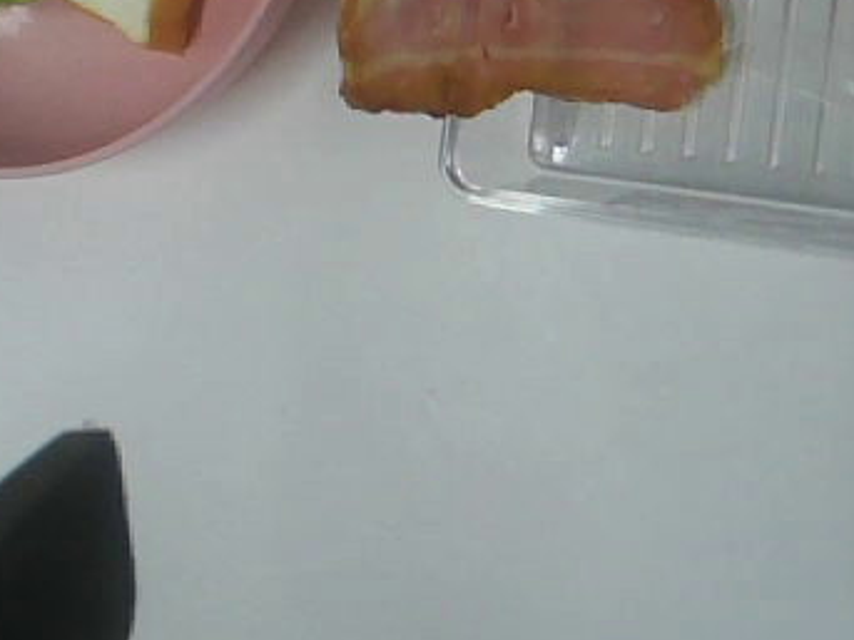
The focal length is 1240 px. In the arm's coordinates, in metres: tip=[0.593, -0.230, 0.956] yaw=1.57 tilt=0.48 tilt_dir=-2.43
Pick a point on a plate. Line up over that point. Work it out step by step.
Plate: at (23, 90)
Going straight down, the gripper lands at: (721, 293)
Gap right in the image: about -0.205 m
Gap up in the image: about 0.053 m
Image right, in the arm's axes = (cos(yaw), sin(yaw)) = (cos(1.57), sin(1.57)) = (0.001, 1.000)
Image up, in the arm's axes = (-sin(yaw), cos(yaw)) = (-1.000, 0.001)
Move = gap right * image right + gap up * image up = -0.205 * (0.001, 1.000) + 0.053 * (-1.000, 0.001) = (-0.053, -0.205) m
Target = tip + move = (0.593, -0.230) + (-0.053, -0.205) = (0.540, -0.435) m
Distance to move = sqrt((-0.053)^2 + (-0.205)^2) = 0.212 m
Lined up to begin with (within 0.02 m)? 0.212 >= 0.02, so no
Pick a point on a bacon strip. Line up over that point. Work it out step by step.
Bacon strip: at (466, 16)
Going straight down, the gripper lands at: (721, 293)
Gap right in the image: about -0.048 m
Gap up in the image: about 0.064 m
Image right, in the arm's axes = (cos(yaw), sin(yaw)) = (cos(1.57), sin(1.57)) = (0.001, 1.000)
Image up, in the arm's axes = (-sin(yaw), cos(yaw)) = (-1.000, 0.001)
Move = gap right * image right + gap up * image up = -0.048 * (0.001, 1.000) + 0.064 * (-1.000, 0.001) = (-0.064, -0.048) m
Target = tip + move = (0.593, -0.230) + (-0.064, -0.048) = (0.529, -0.278) m
Distance to move = sqrt((-0.064)^2 + (-0.048)^2) = 0.080 m
Lined up to begin with (within 0.02 m)? 0.080 >= 0.02, so no
